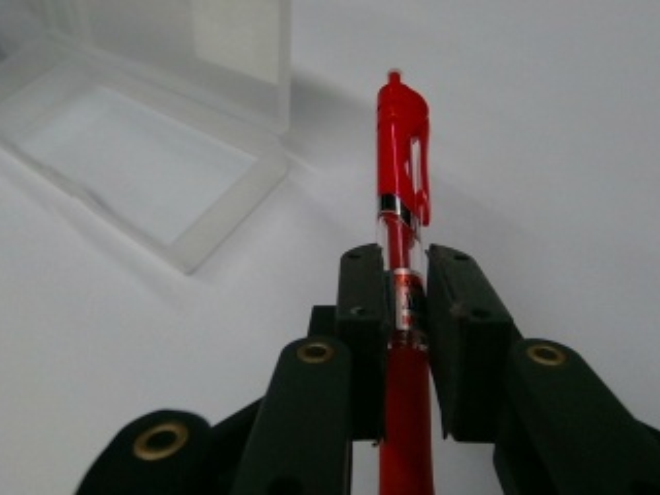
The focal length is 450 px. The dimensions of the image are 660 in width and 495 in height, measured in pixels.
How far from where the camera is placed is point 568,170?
0.185m

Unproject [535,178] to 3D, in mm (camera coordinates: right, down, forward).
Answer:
(88, -30, 186)

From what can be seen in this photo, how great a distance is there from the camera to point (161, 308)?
18.7 cm

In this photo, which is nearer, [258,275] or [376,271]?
[376,271]

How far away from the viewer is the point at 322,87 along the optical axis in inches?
9.72

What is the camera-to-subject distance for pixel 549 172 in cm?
18.6

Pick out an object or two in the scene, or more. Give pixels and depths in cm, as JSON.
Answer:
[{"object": "pen", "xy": [401, 207], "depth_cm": 9.6}]

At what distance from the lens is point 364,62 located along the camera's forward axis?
0.829ft

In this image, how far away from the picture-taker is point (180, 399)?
16.4cm

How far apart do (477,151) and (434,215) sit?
0.041m

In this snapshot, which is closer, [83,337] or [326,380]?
[326,380]

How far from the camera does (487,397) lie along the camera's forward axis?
0.227 feet

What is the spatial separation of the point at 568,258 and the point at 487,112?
0.087 m

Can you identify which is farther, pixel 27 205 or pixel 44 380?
pixel 27 205

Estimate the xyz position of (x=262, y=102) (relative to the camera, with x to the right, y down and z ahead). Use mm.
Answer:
(-30, -67, 207)

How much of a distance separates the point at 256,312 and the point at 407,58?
0.165 m

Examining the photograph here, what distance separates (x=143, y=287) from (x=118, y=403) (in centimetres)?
4.8

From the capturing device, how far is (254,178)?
20.4cm
